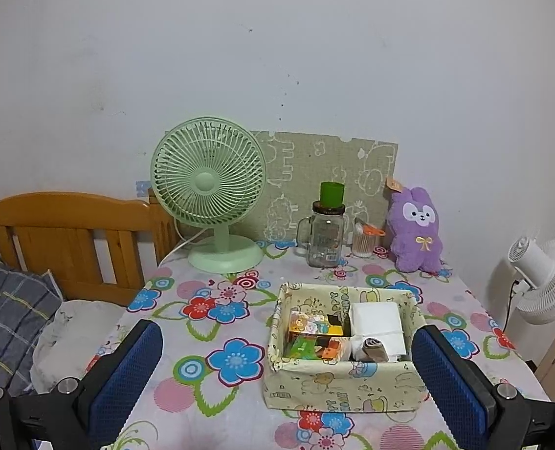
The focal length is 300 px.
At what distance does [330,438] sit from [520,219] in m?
0.920

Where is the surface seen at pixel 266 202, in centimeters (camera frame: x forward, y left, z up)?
(77.1, 2.8, 5.8)

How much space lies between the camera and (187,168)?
0.510 metres

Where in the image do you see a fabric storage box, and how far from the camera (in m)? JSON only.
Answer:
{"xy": [344, 389], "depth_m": 0.288}

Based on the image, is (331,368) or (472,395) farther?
(331,368)

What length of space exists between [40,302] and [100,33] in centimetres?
80.3

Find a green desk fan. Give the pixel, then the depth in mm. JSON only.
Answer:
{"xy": [209, 189], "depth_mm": 519}

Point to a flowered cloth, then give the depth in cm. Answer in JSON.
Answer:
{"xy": [229, 433], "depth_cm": 28.3}

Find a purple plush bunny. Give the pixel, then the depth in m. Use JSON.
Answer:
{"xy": [417, 233], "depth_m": 0.652}

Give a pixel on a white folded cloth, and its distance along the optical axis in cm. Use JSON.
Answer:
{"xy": [378, 323], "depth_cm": 36.4}

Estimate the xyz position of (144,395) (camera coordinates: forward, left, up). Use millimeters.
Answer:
(318, 174, -220)

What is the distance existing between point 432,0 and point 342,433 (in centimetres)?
94.0

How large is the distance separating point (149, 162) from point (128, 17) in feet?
1.378

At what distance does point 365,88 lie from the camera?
2.160ft

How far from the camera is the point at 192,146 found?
0.499m

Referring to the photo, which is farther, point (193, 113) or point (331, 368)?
point (193, 113)

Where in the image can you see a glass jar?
[326,235]

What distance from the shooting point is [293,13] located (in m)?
0.594

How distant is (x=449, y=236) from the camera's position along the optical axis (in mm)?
787

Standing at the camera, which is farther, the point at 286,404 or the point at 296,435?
the point at 286,404

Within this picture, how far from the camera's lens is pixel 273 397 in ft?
0.997

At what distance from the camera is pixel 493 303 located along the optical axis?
0.869 metres

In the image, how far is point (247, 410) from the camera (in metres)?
0.316
